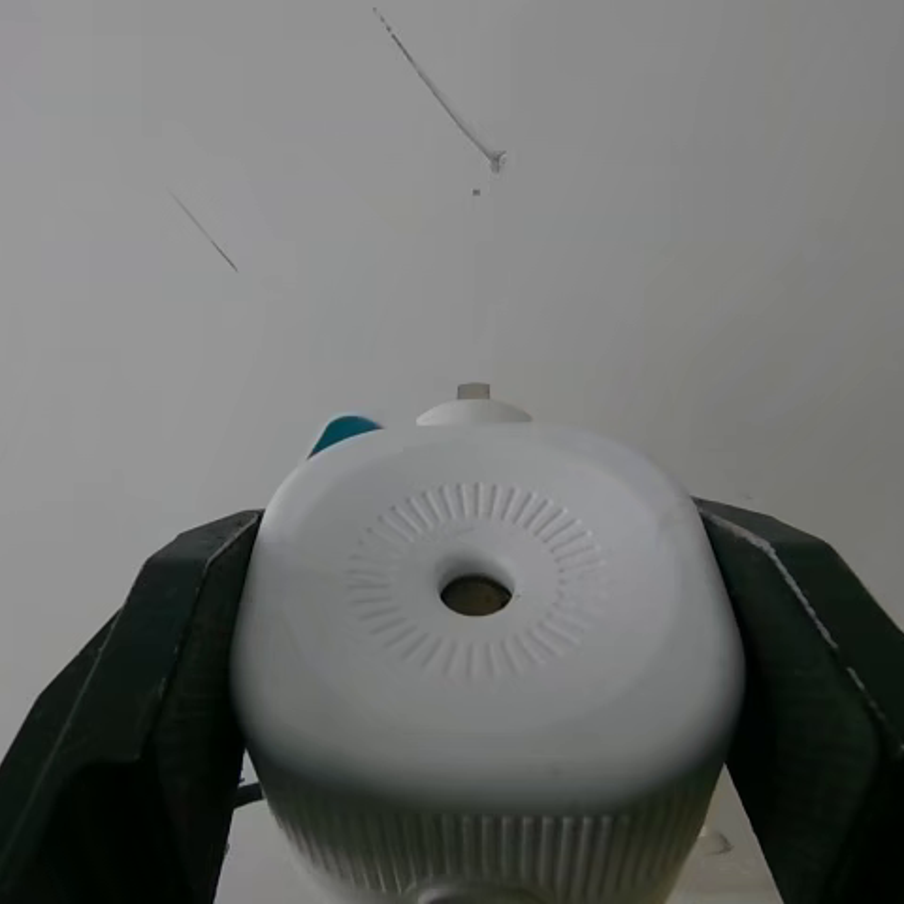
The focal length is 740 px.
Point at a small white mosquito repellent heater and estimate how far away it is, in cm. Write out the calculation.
Position in the image: (488, 667)
Edge pixels: (234, 650), (739, 650)
Span in the image = 739 - 234 = 505 px
Real span ~ 5.2 cm
Distance from the camera = focal length * real span / span in the image = 740 * 5.2 / 505 = 7.6 cm
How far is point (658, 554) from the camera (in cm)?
8.1
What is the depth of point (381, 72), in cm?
22.8
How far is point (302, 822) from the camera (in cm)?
7.5
